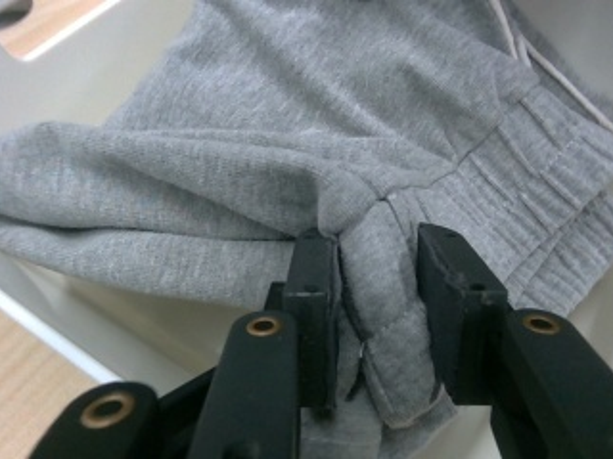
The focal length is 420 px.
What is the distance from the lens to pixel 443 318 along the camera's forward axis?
0.271ft

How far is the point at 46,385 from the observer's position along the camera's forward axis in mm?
177

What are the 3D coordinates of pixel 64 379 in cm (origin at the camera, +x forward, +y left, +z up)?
(17.8, 9.8, -6.1)

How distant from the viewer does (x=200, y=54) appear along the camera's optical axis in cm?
16.4

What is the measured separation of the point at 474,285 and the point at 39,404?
179mm

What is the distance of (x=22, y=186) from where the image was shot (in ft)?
0.383

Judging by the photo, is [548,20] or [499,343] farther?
[548,20]

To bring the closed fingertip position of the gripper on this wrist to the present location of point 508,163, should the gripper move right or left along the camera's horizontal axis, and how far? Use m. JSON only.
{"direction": "right", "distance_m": 0.056}

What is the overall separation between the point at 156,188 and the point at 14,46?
0.122 meters

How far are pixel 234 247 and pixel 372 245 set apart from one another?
37mm

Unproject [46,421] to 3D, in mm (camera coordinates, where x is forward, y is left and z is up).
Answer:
(171, 101, -75)

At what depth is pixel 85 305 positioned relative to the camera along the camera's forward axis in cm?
18.5

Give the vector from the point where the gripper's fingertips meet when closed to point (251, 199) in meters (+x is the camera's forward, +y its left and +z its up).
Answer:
(0.004, 0.034, 0.016)

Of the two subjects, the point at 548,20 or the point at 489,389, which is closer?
the point at 489,389

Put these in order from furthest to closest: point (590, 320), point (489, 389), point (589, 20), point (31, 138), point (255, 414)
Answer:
1. point (590, 320)
2. point (589, 20)
3. point (31, 138)
4. point (489, 389)
5. point (255, 414)

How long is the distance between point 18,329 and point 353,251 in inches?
6.39

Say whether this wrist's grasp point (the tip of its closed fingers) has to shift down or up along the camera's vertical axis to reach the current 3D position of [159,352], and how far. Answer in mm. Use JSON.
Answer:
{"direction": "down", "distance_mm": 45}

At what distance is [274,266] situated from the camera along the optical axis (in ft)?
0.366

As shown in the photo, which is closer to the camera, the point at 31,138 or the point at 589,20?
the point at 31,138

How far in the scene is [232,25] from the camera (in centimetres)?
16.7

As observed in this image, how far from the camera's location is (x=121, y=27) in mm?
212

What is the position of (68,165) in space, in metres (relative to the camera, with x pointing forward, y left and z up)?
(0.121, 0.066, 0.018)

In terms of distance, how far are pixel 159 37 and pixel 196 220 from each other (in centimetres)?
15.6

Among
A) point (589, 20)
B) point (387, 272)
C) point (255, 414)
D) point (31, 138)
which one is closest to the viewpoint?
point (255, 414)

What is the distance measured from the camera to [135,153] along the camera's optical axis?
0.115 metres

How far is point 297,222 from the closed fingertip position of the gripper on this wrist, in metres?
0.024

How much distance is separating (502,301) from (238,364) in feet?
0.153
